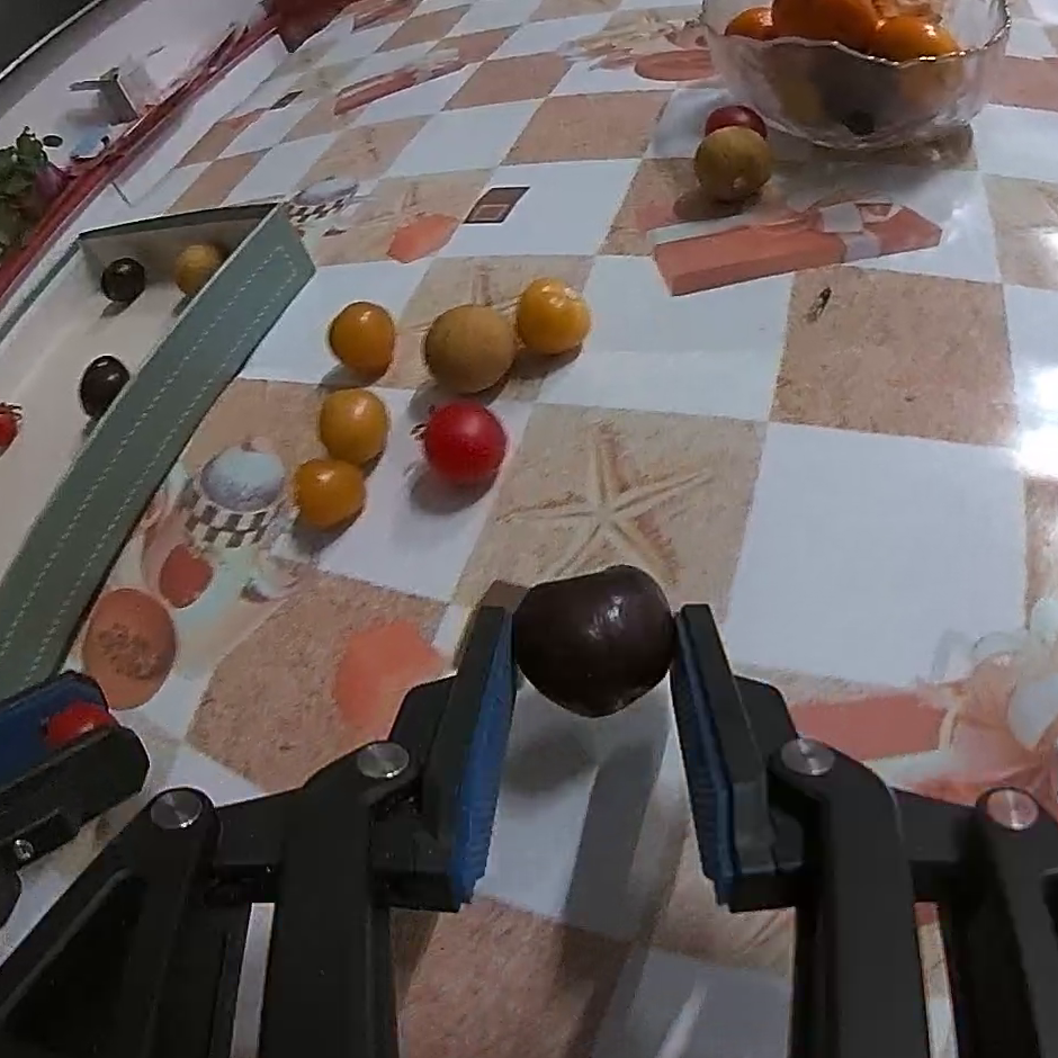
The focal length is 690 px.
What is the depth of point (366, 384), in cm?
21.8
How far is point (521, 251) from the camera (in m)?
0.238
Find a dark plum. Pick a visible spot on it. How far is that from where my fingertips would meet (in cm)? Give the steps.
Where the fingertips would meet: at (595, 647), depth ≈ 12.9 cm
Dark plum: at (594, 639), depth ≈ 11.0 cm
Ahead = object depth − fingertip depth = 11.0 − 12.9 = -1.9 cm
Right of the fingertips ≈ 0.0 cm
Down from the fingertips ≈ -0.7 cm
Distance = √(ahead² + right² + down²) = √((-1.9)² + 0.0² + (-0.7)²) = 2.0 cm
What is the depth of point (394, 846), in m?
0.068
